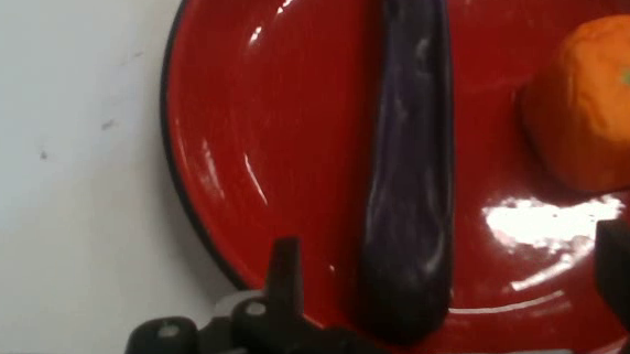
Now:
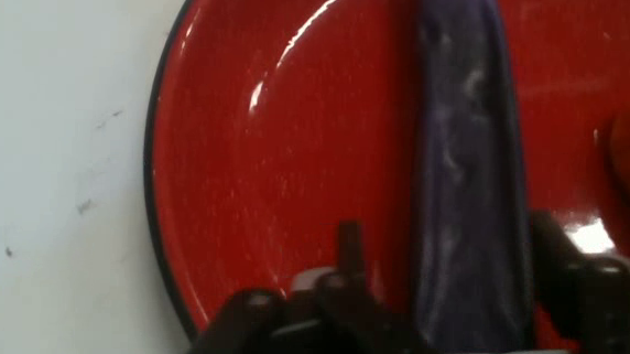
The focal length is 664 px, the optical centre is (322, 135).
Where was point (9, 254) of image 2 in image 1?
[44, 157]
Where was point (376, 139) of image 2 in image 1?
[342, 88]
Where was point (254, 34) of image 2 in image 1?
out of view
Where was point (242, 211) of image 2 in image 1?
[234, 134]
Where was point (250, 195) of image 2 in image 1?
[240, 123]
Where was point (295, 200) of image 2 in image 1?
[276, 130]
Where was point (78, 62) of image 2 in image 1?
[108, 12]
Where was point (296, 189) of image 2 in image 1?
[277, 121]
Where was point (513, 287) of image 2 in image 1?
[431, 192]
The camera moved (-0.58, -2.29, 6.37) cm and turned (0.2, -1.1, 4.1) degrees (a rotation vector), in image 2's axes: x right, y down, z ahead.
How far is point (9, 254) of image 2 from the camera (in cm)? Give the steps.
In image 1: (44, 157)
Lens distortion: small
With the camera's turn undone = (44, 157) rotated by (-0.2, 1.1, -4.1) degrees = (61, 178)
Shift in y = 178 - 254 = -76 px
Pixels from centre = 178 - 135 = 43 px
Depth = (focal length · move down - pixels from centre · move ahead) / shift = (664 · (-2.29) - 43 · 6.37) / (-76) = (-1520.56 - 273.91) / (-76) = -1794.47 / (-76) = 23.6 cm
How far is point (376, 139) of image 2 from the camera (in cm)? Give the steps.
In image 1: (342, 88)
Lens distortion: small
With the camera's turn undone = (342, 88) rotated by (-0.2, 1.1, -4.1) degrees = (351, 89)
Shift in y = 89 - 139 = -50 px
Pixels from centre = 89 - 135 = -46 px
Depth = (focal length · move down - pixels from centre · move ahead) / shift = (664 · (-2.29) - (-46) · 6.37) / (-50) = (-1520.56 - (-293.02)) / (-50) = -1227.54 / (-50) = 24.6 cm
